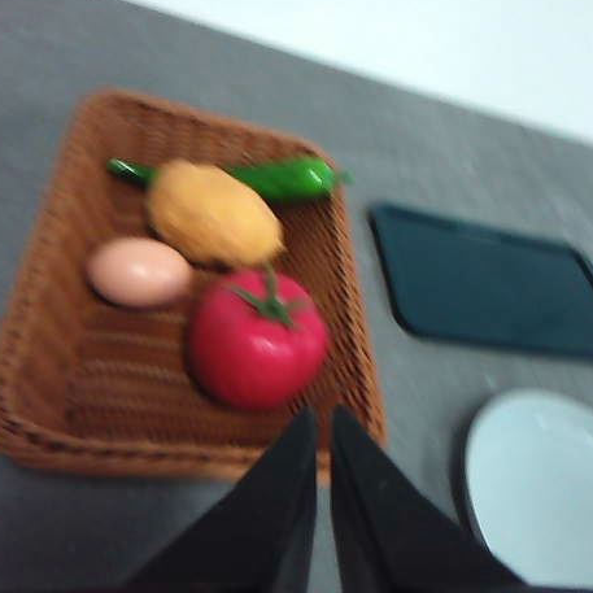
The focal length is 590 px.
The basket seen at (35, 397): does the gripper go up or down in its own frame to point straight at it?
down
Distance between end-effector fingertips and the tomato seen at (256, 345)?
18.7 cm
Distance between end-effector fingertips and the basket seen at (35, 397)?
21.5 cm
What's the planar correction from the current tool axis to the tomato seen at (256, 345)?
3.6 cm to the left, 6.8 cm down
